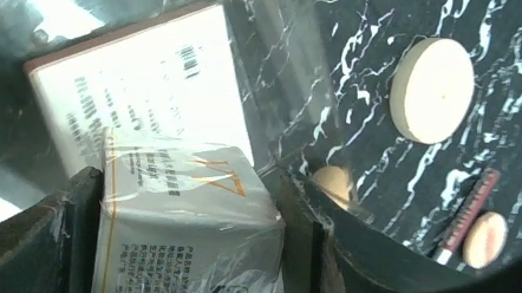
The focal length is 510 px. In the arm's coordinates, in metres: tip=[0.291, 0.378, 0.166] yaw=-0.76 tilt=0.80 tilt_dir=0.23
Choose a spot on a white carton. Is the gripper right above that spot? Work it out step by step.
White carton: at (189, 232)
Spot straight below the gripper: (190, 179)
Gap right in the picture ≈ -0.014 m
Gap up in the picture ≈ -0.001 m
Picture right, in the arm's axes = (cos(yaw), sin(yaw)) = (cos(-0.76), sin(-0.76)) = (0.725, -0.689)
Picture up, in the arm's axes = (-sin(yaw), cos(yaw)) = (0.689, 0.725)
Move = gap right × picture right + gap up × picture up = -0.014 × (0.725, -0.689) + (-0.001) × (0.689, 0.725) = (-0.011, 0.009) m
Goal = tip + move = (0.291, 0.378) + (-0.011, 0.009) = (0.280, 0.387) m
Length of the move = √((-0.011)² + 0.009²) = 0.014 m
Lined up (within 0.02 m)? 0.014 < 0.02, so yes
